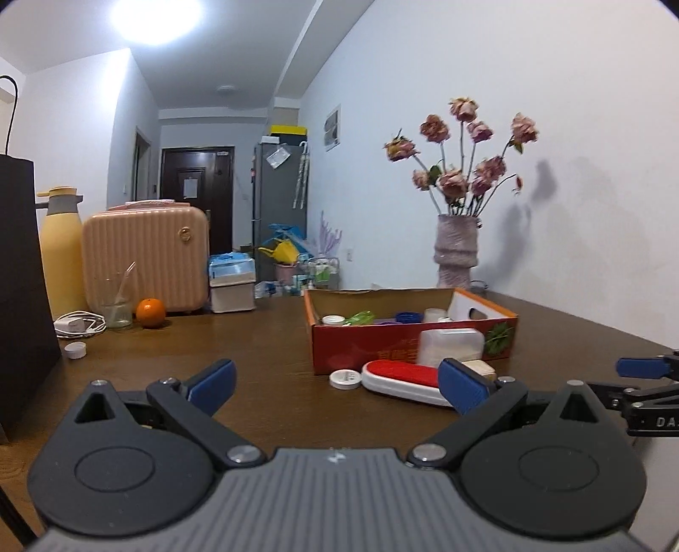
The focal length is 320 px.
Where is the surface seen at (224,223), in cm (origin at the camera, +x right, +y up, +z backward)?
(-179.7, 92.9, -470.1)

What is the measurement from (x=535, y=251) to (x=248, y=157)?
469.9 cm

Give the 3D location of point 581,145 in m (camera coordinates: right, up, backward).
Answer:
(0.655, 0.373, -0.608)

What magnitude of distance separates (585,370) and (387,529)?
21.03 inches

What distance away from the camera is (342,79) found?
2201 mm

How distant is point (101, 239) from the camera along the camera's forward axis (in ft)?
1.758

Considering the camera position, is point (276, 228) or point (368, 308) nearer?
point (368, 308)

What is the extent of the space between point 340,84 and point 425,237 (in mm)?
1711

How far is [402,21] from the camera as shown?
1.309 metres

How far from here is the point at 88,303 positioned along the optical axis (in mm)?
541

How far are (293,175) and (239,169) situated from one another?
187.0cm

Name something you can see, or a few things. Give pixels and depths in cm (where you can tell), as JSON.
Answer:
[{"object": "pink case", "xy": [147, 259], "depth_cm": 58.9}, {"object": "red cardboard box", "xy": [374, 348], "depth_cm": 42.0}, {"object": "white plastic container", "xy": [450, 346], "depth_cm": 39.2}, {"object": "small yellow-beige cube", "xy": [482, 367]}, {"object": "white round cap", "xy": [345, 379], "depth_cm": 39.0}, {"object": "black bag", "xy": [21, 289]}]

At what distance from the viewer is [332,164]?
2.512m

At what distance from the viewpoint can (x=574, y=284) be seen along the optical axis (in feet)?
2.271

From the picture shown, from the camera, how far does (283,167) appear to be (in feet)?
10.385

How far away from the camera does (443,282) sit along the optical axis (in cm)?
90.2

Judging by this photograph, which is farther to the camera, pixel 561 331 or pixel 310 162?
pixel 310 162

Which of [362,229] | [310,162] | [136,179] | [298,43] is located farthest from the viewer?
[136,179]
